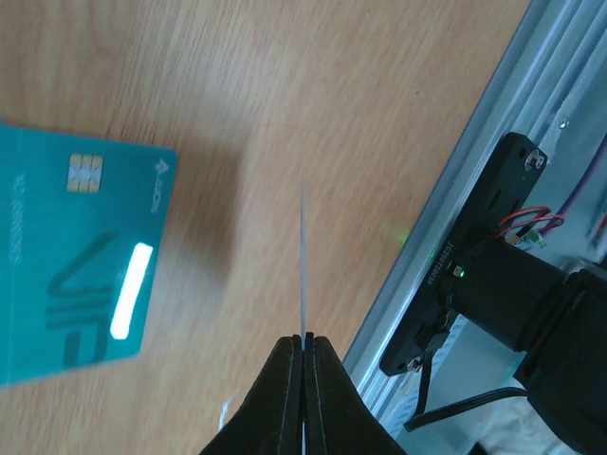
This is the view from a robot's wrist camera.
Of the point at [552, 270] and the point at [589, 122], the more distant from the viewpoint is the point at [589, 122].
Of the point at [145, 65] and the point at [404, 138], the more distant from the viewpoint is the point at [404, 138].
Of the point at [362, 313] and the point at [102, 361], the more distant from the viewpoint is the point at [362, 313].
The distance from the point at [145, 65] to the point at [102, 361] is 0.107 m.
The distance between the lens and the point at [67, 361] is 0.130 m.
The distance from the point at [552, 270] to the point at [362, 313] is 0.122 m.
